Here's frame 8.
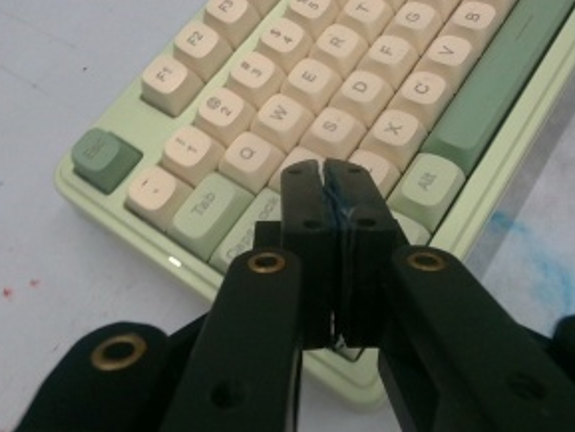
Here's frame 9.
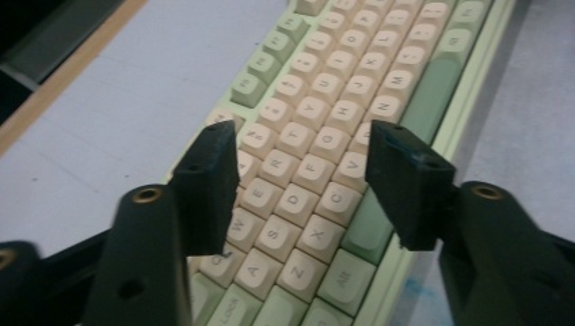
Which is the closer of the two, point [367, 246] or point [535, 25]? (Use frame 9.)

Point [367, 246]

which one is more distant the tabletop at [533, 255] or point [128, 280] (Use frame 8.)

Point [128, 280]

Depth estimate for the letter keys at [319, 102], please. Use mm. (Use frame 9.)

Roughly 168 millimetres

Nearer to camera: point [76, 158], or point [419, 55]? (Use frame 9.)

Point [419, 55]

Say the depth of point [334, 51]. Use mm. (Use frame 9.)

Roughly 181 millimetres

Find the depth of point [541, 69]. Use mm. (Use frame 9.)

Roughly 171 millimetres

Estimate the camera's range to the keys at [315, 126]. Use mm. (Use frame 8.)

Roughly 150 millimetres

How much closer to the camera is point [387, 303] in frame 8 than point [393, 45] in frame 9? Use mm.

92 millimetres

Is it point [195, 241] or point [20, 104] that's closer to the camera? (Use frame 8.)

Point [195, 241]

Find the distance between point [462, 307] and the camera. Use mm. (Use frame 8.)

Roughly 65 millimetres

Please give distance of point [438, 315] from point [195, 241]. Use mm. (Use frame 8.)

Roughly 92 millimetres

